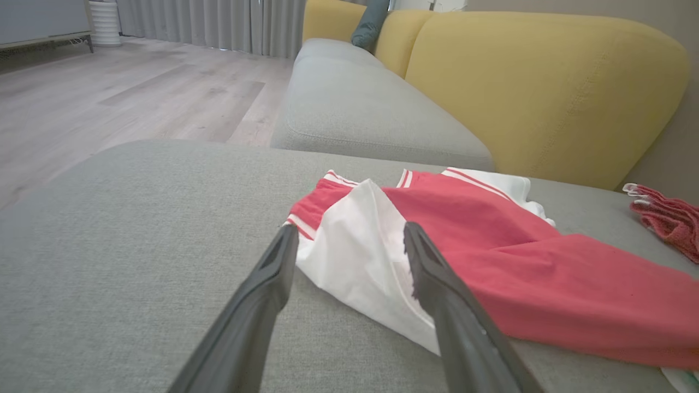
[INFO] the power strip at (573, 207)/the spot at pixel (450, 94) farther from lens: Not in frame.
